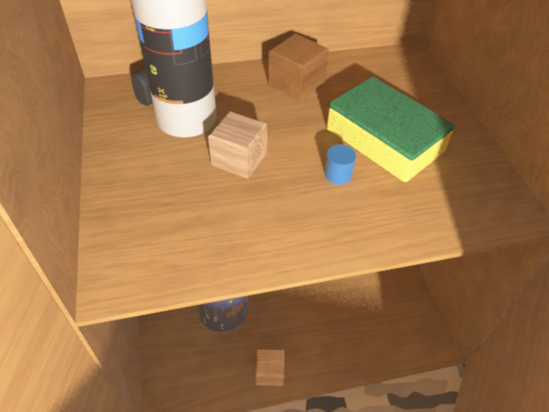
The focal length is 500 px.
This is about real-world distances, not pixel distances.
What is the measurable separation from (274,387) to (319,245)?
270 millimetres

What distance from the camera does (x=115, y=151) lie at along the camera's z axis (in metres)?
0.47

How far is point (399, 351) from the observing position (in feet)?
2.07

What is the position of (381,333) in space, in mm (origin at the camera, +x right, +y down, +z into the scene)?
(140, 166, 645)

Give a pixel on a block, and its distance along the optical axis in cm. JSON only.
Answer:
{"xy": [270, 367], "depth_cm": 58.1}

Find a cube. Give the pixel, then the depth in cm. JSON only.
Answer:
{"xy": [238, 145], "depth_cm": 42.4}

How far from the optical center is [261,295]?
0.68m

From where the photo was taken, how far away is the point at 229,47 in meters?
0.55

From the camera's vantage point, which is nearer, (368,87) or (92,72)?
(368,87)

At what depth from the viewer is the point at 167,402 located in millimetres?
585

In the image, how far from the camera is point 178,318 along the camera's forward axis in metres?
0.65

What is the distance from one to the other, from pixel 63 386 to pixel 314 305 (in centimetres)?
37.6

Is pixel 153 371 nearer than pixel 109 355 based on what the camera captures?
No

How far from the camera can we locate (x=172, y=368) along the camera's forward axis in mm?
611

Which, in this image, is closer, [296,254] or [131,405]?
[296,254]

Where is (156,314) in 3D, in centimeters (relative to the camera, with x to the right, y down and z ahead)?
(-15.5, 14.2, 65.8)

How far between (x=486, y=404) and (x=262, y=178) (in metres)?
0.29

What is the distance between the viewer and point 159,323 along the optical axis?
2.131 ft

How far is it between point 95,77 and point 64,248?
0.26m

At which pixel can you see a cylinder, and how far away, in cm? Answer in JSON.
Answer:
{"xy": [340, 164], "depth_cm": 43.0}
